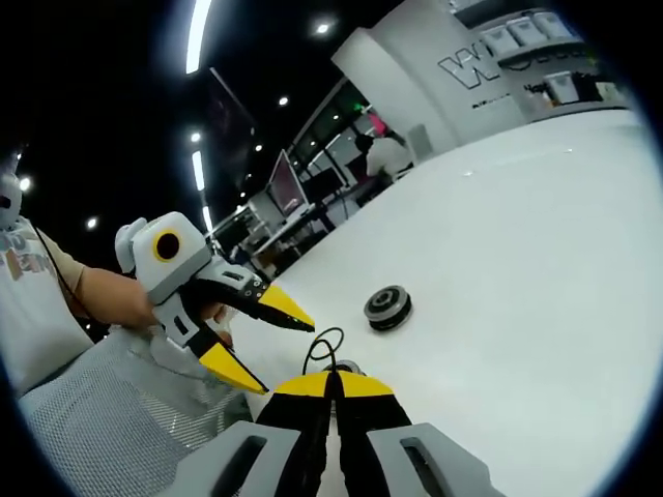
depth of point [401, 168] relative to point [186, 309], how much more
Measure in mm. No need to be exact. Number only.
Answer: 1808
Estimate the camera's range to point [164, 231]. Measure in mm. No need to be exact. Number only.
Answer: 145
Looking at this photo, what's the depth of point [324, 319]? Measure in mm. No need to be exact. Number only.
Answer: 261
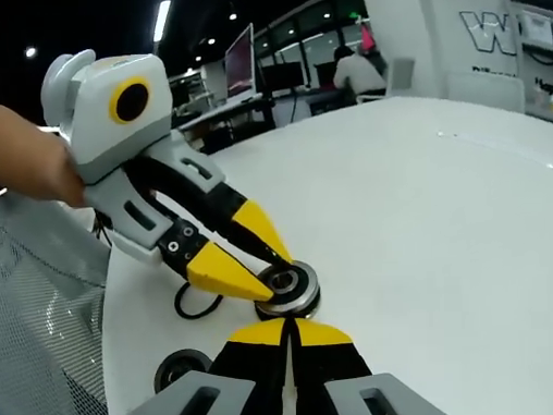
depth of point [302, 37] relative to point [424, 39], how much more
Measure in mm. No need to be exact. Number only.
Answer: 1937
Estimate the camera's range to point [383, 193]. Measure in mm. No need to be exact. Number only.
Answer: 222
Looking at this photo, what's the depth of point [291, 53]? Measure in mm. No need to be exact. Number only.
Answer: 3608
